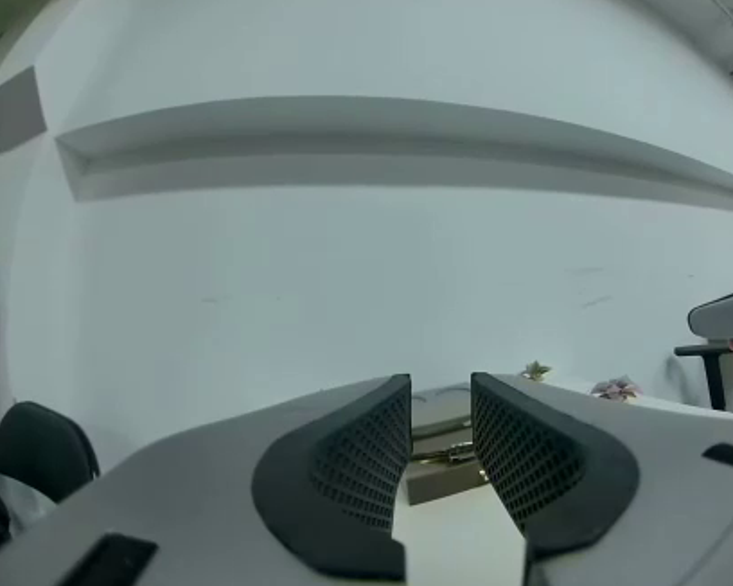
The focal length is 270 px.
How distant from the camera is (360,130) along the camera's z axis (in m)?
0.66

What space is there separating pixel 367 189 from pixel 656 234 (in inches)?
43.79

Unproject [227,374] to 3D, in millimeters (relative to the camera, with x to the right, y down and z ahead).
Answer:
(-337, 200, 657)

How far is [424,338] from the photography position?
65.2 centimetres

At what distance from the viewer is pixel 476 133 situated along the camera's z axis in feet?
2.09

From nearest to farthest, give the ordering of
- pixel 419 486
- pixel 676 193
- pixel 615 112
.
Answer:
1. pixel 419 486
2. pixel 615 112
3. pixel 676 193

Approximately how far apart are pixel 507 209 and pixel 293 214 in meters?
0.58

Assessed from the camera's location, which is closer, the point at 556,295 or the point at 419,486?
the point at 419,486

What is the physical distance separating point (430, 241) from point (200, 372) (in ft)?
2.16

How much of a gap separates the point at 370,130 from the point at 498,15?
0.66 meters

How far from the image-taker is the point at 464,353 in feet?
2.13

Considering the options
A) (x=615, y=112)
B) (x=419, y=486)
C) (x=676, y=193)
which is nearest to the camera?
(x=419, y=486)

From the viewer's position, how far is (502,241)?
66.1cm

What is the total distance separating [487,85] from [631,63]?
0.92m

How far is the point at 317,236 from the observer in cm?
67.1

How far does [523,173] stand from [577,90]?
0.35 m

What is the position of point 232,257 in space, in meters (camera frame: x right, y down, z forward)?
(-0.334, -0.077, 0.672)

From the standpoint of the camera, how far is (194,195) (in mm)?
684

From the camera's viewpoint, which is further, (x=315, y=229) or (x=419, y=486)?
(x=315, y=229)

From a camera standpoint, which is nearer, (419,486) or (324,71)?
(419,486)

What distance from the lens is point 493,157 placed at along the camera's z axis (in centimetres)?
67.5

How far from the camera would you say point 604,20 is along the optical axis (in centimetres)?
55.7

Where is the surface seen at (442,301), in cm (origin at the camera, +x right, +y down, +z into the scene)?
(18.6, 2.3, 65.6)
